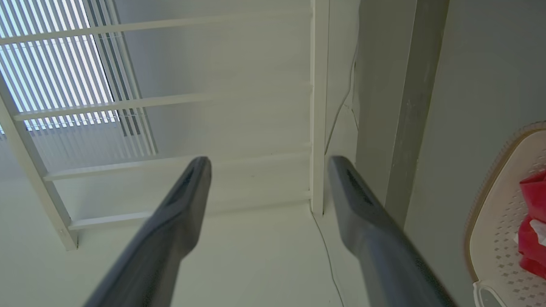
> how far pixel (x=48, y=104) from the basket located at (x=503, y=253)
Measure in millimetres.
1104 mm.
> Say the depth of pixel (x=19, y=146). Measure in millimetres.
806 mm.
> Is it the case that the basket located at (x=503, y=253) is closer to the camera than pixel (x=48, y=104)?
Yes.
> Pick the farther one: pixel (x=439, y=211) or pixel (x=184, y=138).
Pixel (x=184, y=138).
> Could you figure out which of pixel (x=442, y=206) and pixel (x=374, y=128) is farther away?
Pixel (x=374, y=128).
